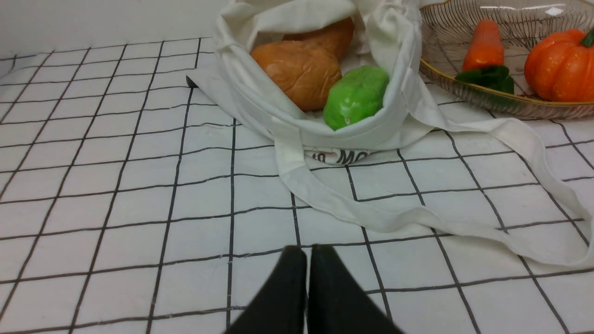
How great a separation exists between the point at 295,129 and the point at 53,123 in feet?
0.83

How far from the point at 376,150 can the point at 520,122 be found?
120 millimetres

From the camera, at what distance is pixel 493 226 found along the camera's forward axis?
0.958 feet

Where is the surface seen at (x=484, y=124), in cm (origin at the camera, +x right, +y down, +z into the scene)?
(15.7, -4.0, 35.6)

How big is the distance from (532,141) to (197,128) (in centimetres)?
28.8

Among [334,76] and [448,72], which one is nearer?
[334,76]

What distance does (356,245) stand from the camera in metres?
0.28

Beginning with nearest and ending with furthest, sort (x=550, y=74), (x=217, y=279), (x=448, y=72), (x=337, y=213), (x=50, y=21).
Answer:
(x=217, y=279) → (x=337, y=213) → (x=550, y=74) → (x=448, y=72) → (x=50, y=21)

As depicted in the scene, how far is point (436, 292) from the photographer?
0.841ft

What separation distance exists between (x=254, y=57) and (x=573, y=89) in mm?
274

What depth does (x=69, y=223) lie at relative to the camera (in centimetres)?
31.1

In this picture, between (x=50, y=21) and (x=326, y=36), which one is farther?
(x=50, y=21)

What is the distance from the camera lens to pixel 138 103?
1.412ft

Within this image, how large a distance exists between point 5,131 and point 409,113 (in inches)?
14.76

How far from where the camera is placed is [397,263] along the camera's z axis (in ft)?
0.90

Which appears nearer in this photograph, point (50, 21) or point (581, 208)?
point (581, 208)

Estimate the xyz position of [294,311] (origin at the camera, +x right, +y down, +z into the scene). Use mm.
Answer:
(-1, 27, 82)

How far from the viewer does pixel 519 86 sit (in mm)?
417

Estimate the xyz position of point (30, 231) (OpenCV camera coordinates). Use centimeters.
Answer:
(-19.5, 4.3, 30.6)

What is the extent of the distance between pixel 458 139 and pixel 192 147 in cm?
23.2

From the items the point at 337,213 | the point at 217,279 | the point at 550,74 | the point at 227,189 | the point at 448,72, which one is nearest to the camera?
the point at 217,279

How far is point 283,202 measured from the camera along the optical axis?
318mm

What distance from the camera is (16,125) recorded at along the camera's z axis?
0.41 metres
